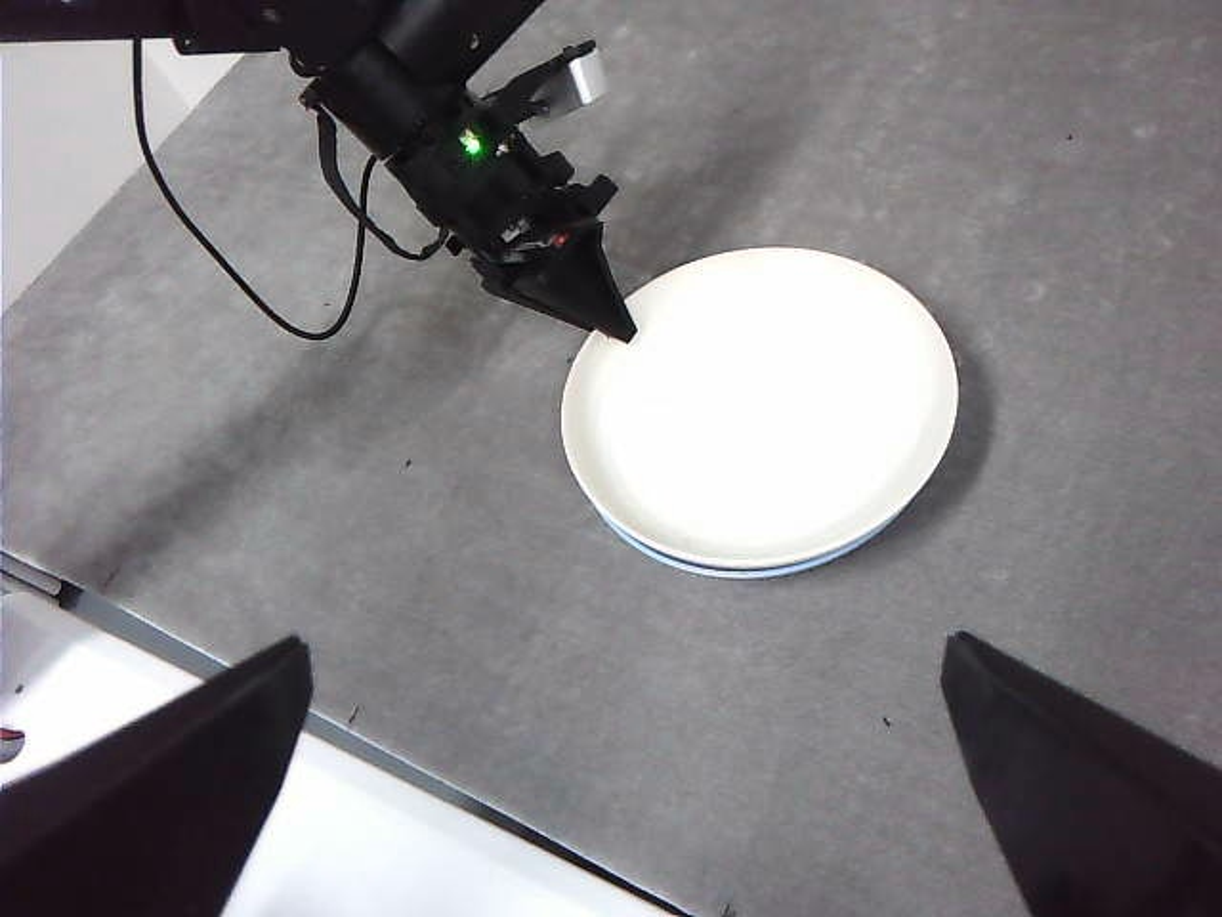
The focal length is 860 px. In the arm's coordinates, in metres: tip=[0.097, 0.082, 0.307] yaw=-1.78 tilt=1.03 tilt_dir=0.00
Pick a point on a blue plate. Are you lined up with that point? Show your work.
Blue plate: pixel (711, 570)
Going straight down, the gripper lands: below the image
Offset right in the image ≈ -0.045 m
Offset up in the image ≈ 0.158 m
Image right, in the arm's axes = (cos(yaw), sin(yaw)) = (cos(-1.78), sin(-1.78)) = (-0.208, -0.978)
Image up, in the arm's axes = (-sin(yaw), cos(yaw)) = (0.978, -0.208)
Move = offset right * image right + offset up * image up = -0.045 * (-0.208, -0.978) + 0.158 * (0.978, -0.208) = (0.164, 0.011) m
New position = tip + move = (0.097, 0.082) + (0.164, 0.011) = (0.261, 0.093) m
Length of the move = sqrt(0.164^2 + 0.011^2) = 0.164 m
Lined up (within 0.02 m)? 0.164 >= 0.02, so no
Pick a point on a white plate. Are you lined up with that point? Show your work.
White plate: pixel (764, 402)
Going straight down, the gripper lands: below the image
Offset right in the image ≈ -0.010 m
Offset up in the image ≈ 0.264 m
Image right, in the arm's axes = (cos(yaw), sin(yaw)) = (cos(-1.78), sin(-1.78)) = (-0.208, -0.978)
Image up, in the arm's axes = (-sin(yaw), cos(yaw)) = (0.978, -0.208)
Move = offset right * image right + offset up * image up = -0.010 * (-0.208, -0.978) + 0.264 * (0.978, -0.208) = (0.260, -0.045) m
New position = tip + move = (0.097, 0.082) + (0.260, -0.045) = (0.357, 0.037) m
Length of the move = sqrt(0.260^2 + (-0.045)^2) = 0.264 m
Lined up (within 0.02 m)? 0.264 >= 0.02, so no
